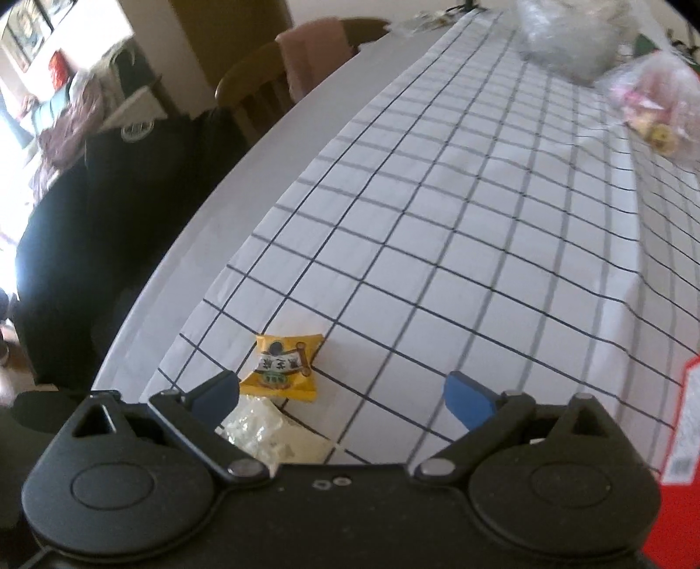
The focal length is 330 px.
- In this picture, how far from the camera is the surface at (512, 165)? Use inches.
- 11.0 in
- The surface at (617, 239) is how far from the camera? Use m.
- 0.219 m
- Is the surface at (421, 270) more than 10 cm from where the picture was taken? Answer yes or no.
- Yes
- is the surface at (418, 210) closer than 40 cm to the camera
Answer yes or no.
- Yes
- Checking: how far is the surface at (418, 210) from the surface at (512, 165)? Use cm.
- 12.1 cm
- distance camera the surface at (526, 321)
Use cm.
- 21.2 cm
